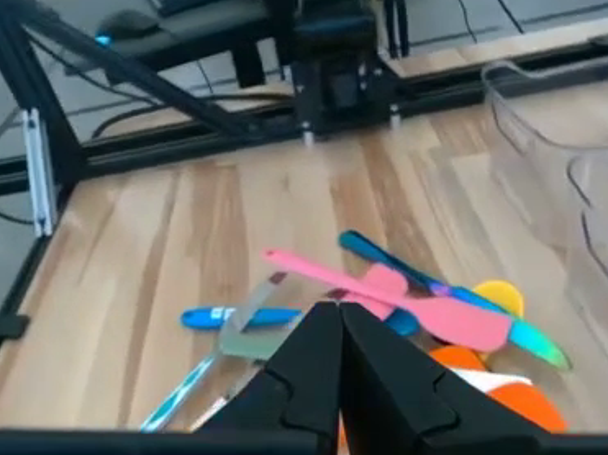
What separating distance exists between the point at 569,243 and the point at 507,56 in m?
0.362

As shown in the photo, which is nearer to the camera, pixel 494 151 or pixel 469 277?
pixel 469 277

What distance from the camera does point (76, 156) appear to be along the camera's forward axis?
0.666 metres

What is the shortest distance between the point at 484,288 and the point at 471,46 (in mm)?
480

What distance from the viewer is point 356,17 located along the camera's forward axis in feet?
1.916

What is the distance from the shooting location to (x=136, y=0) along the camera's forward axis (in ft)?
3.300

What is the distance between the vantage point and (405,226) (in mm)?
508

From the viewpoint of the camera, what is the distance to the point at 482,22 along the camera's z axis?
2912mm

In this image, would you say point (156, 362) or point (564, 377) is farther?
point (156, 362)

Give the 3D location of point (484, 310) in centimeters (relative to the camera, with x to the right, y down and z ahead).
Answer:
(13.1, 6.0, 39.2)

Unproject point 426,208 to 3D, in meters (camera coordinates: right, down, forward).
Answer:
(0.119, -0.018, 0.523)

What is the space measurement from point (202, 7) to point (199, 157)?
0.400 m

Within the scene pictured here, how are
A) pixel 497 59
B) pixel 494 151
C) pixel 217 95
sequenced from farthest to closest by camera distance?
pixel 217 95 > pixel 497 59 > pixel 494 151

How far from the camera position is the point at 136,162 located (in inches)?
26.62

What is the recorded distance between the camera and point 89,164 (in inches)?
26.71

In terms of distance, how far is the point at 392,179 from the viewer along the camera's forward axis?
57.1 centimetres

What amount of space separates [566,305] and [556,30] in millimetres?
521

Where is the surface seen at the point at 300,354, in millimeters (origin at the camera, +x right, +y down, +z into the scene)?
(-1, 19, 80)

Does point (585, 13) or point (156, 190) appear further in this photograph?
point (585, 13)

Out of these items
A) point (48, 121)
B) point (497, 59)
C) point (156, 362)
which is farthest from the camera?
point (497, 59)

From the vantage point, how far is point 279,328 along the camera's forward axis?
1.409 ft

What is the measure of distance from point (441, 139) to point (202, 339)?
1.157ft

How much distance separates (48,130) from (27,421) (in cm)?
36.2
